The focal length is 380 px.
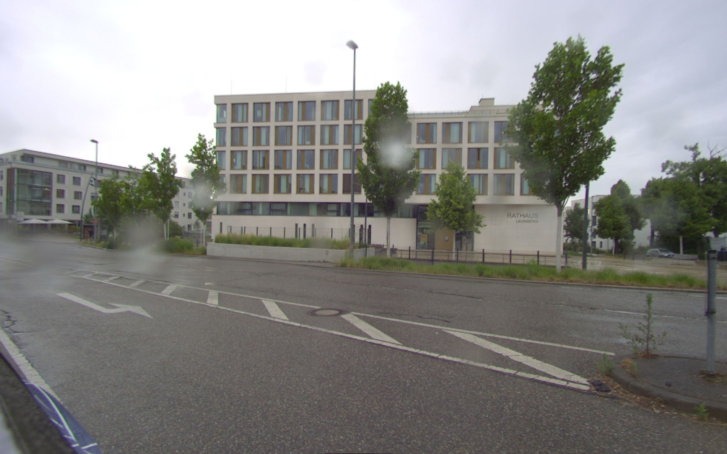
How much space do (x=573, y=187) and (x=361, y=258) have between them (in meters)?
9.75

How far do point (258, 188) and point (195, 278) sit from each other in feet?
137

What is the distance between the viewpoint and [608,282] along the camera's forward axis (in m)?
11.0

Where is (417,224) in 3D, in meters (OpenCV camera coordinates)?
(8.30, -0.18, 52.61)

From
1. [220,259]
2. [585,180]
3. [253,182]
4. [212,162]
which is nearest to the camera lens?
[585,180]

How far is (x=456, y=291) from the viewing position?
9.72m

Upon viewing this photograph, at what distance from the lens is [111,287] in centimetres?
1068

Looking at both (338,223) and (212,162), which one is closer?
(212,162)

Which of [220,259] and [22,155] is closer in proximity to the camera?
[220,259]

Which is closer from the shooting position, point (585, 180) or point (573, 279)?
point (573, 279)

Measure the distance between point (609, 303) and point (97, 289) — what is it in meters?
12.6

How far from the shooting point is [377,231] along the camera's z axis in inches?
2020

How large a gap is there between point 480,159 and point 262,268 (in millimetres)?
38941

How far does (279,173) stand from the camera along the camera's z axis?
171 feet

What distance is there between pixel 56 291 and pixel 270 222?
42313mm

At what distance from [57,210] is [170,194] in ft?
230

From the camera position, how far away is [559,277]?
12.4 m

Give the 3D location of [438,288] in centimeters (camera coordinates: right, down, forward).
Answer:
(216, 165, 1017)

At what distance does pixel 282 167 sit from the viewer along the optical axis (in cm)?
5228

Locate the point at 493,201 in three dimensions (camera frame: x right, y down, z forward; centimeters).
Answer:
(1715, -300, 4788)

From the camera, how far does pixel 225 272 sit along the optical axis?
14.5 meters

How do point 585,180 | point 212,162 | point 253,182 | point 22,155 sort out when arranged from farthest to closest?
1. point 22,155
2. point 253,182
3. point 212,162
4. point 585,180

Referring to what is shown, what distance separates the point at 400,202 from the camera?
16.7 metres
